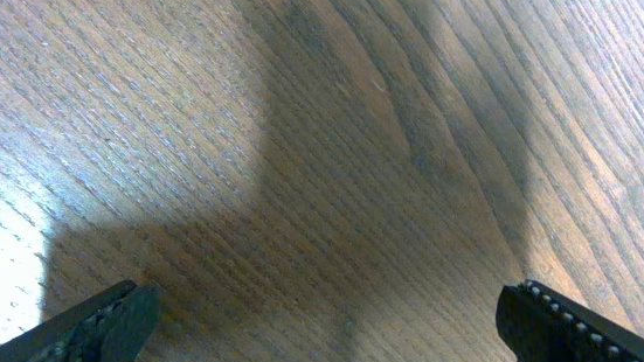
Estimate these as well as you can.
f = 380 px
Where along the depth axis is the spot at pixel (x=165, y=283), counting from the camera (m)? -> It's roughly 0.104m from the lens.
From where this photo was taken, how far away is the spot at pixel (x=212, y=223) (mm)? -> I'd estimate 108mm.
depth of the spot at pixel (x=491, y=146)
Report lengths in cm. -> Approximately 14.1cm.
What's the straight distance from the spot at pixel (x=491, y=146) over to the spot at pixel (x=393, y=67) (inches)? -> Looks like 1.9in.
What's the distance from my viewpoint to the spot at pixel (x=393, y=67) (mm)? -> The depth is 127mm.
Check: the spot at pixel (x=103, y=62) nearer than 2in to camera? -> No.
